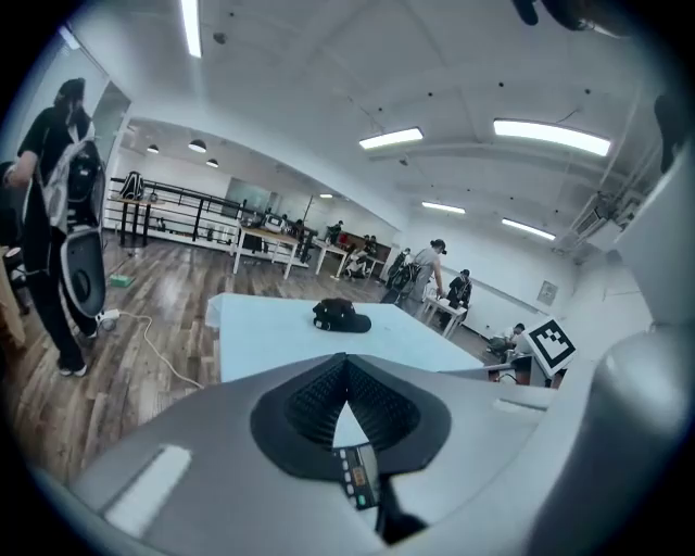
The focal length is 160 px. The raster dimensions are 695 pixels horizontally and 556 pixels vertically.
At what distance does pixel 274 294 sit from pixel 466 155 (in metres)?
4.10

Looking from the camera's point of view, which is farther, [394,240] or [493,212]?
[394,240]

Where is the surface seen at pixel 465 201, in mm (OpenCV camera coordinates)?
(3233, -2028, 3692)

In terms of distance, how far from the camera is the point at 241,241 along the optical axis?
2.19 meters

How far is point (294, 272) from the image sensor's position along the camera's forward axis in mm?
3558

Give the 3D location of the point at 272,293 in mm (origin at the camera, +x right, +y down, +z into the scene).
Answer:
(-1084, 266, 2240)

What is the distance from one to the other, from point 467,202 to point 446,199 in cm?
61.6

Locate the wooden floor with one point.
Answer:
(163, 292)

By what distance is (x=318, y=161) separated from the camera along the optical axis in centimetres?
330.4

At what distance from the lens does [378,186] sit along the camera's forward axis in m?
4.54

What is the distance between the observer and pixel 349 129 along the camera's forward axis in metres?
2.95

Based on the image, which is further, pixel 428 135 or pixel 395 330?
pixel 428 135

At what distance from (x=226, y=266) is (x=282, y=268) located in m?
1.20

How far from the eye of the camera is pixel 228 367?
0.31m

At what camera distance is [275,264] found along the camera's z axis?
346.8 centimetres

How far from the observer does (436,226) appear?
16.405 ft

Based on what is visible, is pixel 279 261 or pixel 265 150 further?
pixel 279 261

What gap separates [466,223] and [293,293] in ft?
17.35
